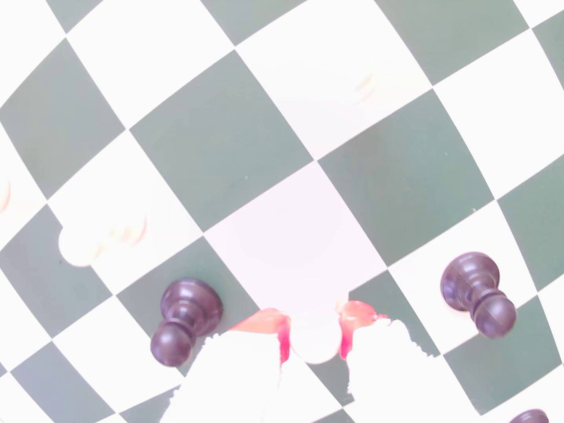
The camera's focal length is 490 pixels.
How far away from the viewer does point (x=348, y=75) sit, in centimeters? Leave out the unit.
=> 11.8
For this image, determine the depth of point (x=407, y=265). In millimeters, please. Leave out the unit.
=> 132
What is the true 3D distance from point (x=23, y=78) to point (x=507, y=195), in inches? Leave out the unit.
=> 5.9
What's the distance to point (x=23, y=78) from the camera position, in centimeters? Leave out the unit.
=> 12.3
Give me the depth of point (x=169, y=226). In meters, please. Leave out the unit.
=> 0.133
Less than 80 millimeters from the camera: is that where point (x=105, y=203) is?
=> Nope.
